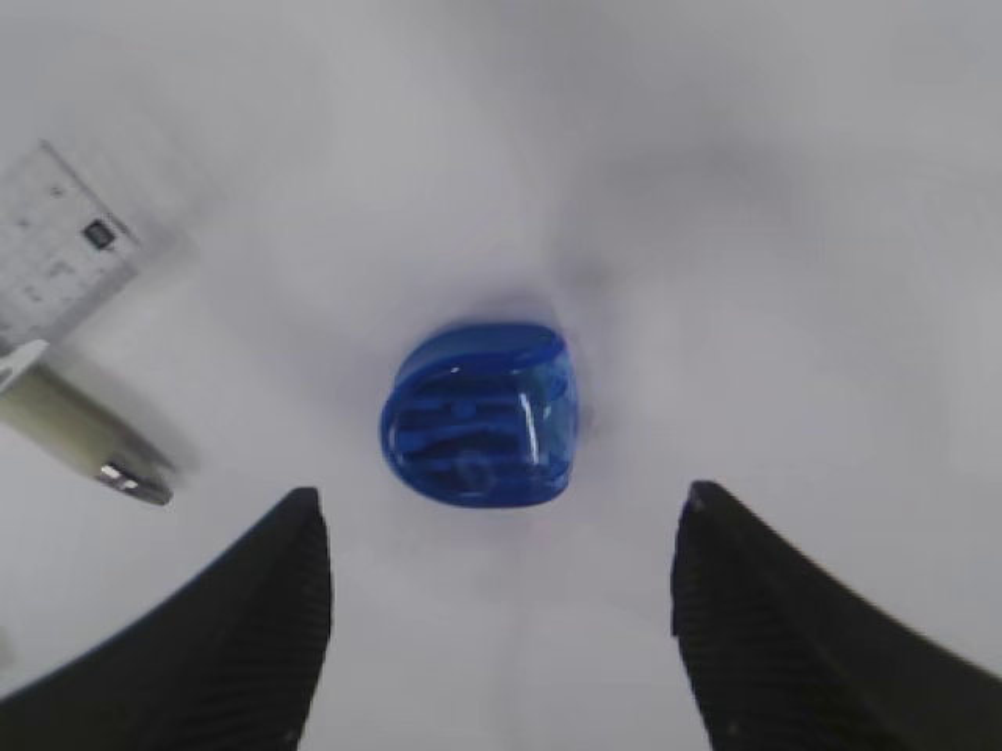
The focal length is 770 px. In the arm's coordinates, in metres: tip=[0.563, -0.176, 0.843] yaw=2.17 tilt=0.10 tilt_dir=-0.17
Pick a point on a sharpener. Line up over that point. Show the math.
Sharpener: pixel (478, 413)
Going straight down, the gripper lands at: (507, 389)
Error right in the picture ~ -0.006 m
Error up in the picture ~ -0.007 m
Picture right, in the arm's axes = (cos(yaw), sin(yaw)) = (cos(2.17), sin(2.17)) = (-0.564, 0.826)
Picture up, in the arm's axes = (-sin(yaw), cos(yaw)) = (-0.826, -0.564)
Move = error right * picture right + error up * picture up = -0.006 * (-0.564, 0.826) + (-0.007) * (-0.826, -0.564) = (0.009, -0.001) m
New position = tip + move = (0.563, -0.176) + (0.009, -0.001) = (0.572, -0.177) m
Distance to move = sqrt(0.009**2 + (-0.001)**2) = 0.009 m
Already lined up (within 0.02 m)? 0.009 < 0.02, so yes
